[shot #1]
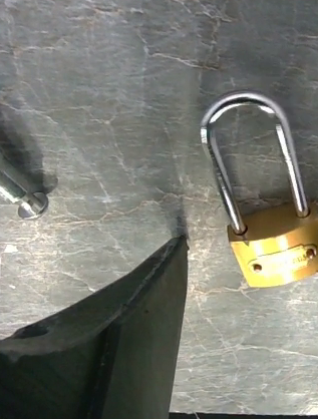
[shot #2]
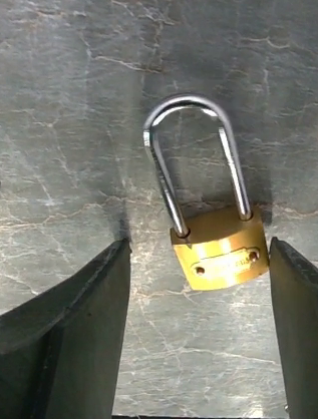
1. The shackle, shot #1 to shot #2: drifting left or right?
left
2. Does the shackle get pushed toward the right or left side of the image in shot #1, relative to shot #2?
right
